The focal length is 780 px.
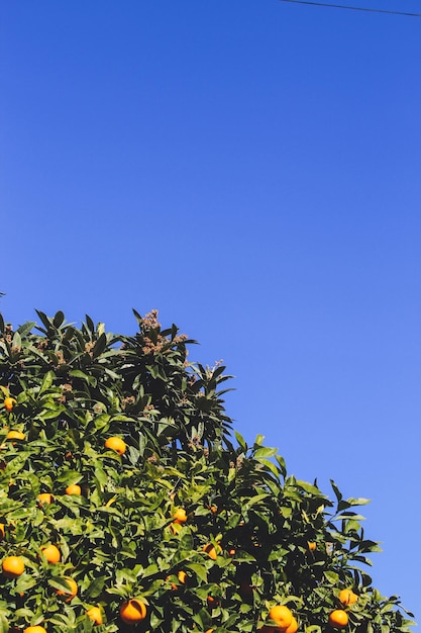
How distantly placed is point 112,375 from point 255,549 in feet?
5.83

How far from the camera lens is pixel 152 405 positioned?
6.05m

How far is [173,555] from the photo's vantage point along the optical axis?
176 inches

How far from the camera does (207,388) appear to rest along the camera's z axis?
662 centimetres

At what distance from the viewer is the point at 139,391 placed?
613cm

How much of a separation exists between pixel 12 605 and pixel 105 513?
76 centimetres

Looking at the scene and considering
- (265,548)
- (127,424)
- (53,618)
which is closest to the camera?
(53,618)

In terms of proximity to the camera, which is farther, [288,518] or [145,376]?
[145,376]

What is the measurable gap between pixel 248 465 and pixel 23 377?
178 cm

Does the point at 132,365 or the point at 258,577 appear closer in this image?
the point at 258,577

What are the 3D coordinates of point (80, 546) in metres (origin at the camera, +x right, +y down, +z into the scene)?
(-0.75, 1.32, 4.48)

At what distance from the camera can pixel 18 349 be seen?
5688 mm

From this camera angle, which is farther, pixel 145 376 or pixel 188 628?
pixel 145 376

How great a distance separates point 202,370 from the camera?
21.9 ft

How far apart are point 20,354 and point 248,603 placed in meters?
2.40

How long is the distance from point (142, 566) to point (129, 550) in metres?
0.12

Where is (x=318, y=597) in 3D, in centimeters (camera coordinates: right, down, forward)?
(69, 178, 495)

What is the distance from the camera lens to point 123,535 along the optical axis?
452cm

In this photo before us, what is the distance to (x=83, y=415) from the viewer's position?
17.3ft

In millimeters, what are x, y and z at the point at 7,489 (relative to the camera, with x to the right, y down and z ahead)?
(-1152, 983, 4410)

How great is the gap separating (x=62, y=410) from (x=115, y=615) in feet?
4.58

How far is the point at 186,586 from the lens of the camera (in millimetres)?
4480

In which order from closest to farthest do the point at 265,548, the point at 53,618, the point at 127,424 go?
the point at 53,618, the point at 265,548, the point at 127,424
